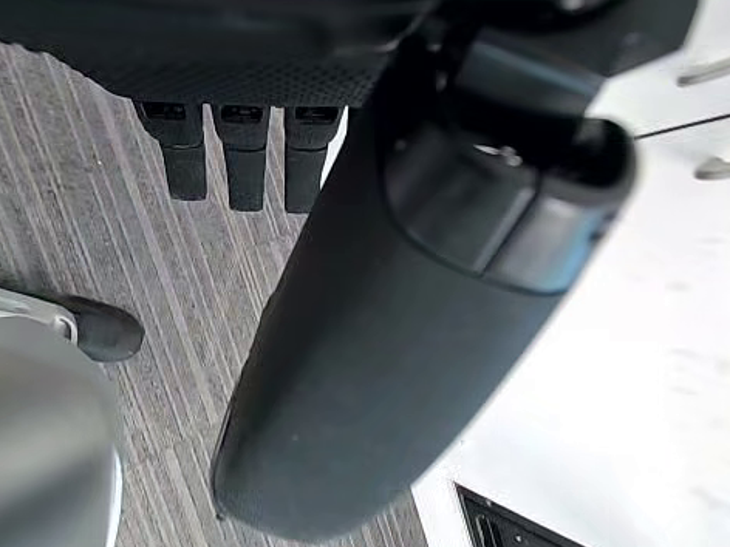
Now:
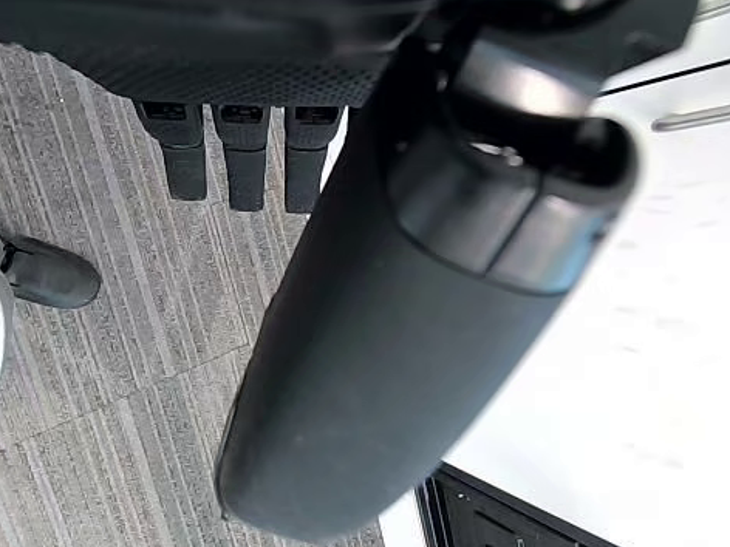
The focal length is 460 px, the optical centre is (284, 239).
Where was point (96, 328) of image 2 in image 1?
[141, 379]
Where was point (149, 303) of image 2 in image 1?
[189, 351]
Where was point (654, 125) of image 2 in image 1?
[698, 173]
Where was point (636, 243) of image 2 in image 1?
[688, 286]
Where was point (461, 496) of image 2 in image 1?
[519, 540]
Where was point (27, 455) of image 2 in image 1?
hidden
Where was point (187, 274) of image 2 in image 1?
[225, 319]
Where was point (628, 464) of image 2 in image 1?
[695, 511]
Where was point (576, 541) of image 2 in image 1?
out of view
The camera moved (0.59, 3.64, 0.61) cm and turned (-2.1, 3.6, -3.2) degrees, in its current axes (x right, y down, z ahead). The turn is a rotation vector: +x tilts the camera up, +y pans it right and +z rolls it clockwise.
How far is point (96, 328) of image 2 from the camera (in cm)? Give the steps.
In image 1: (141, 379)
Lens distortion: small
Without the rotation = (141, 379) rotated by (2.1, -3.6, 3.2) degrees = (103, 355)
Disparity in y = 355 - 328 = 27 px
Pixels from centre = 355 - 239 = 116 px
Depth = (focal length * move down - pixels from centre * move ahead) / disparity = (460 * 3.64 - 116 * 0.61) / 27 = (1674.4 - 70.76) / 27 = 1603.64 / 27 = 59.4 cm
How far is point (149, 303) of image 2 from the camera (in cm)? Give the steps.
In image 1: (189, 351)
Lens distortion: small
Without the rotation = (189, 351) rotated by (2.1, -3.6, 3.2) degrees = (154, 329)
Disparity in y = 329 - 303 = 26 px
Pixels from centre = 329 - 239 = 90 px
Depth = (focal length * move down - pixels from centre * move ahead) / disparity = (460 * 3.64 - 90 * 0.61) / 26 = (1674.4 - 54.9) / 26 = 1619.5 / 26 = 62.3 cm
